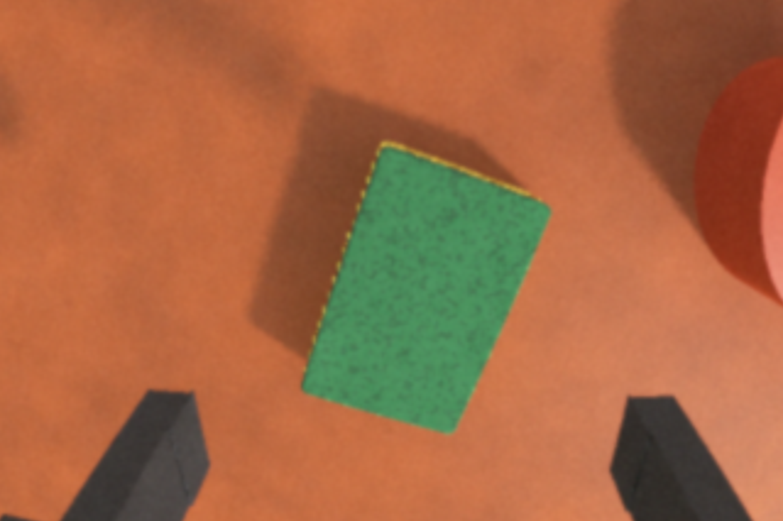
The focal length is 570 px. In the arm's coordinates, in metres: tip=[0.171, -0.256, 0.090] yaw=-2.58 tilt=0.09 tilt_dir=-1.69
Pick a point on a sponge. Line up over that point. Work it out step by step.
Sponge: pixel (422, 289)
Where the gripper would land: (400, 323)
Error right in the image ≈ 0.007 m
Error up in the image ≈ 0.012 m
Image right, in the arm's axes = (cos(yaw), sin(yaw)) = (cos(-2.58), sin(-2.58)) = (-0.846, -0.533)
Image up, in the arm's axes = (-sin(yaw), cos(yaw)) = (0.533, -0.846)
Move = error right × image right + error up × image up = 0.007 × (-0.846, -0.533) + 0.012 × (0.533, -0.846) = (0.000, -0.014) m
Goal = tip + move = (0.171, -0.256) + (0.000, -0.014) = (0.171, -0.270) m
Distance to move = √(0.000² + (-0.014)²) = 0.014 m
Lined up before the move (within 0.02 m)? 0.014 < 0.02, so yes
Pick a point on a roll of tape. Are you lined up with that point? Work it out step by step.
Roll of tape: pixel (762, 174)
Where the gripper would land: (400, 323)
Error right in the image ≈ 0.120 m
Error up in the image ≈ 0.058 m
Image right, in the arm's axes = (cos(yaw), sin(yaw)) = (cos(-2.58), sin(-2.58)) = (-0.846, -0.533)
Image up, in the arm's axes = (-sin(yaw), cos(yaw)) = (0.533, -0.846)
Move = error right × image right + error up × image up = 0.120 × (-0.846, -0.533) + 0.058 × (0.533, -0.846) = (-0.071, -0.113) m
Goal = tip + move = (0.171, -0.256) + (-0.071, -0.113) = (0.100, -0.369) m
Distance to move = √((-0.071)² + (-0.113)²) = 0.133 m
Lined up (within 0.02 m)? 0.133 ≥ 0.02, so no
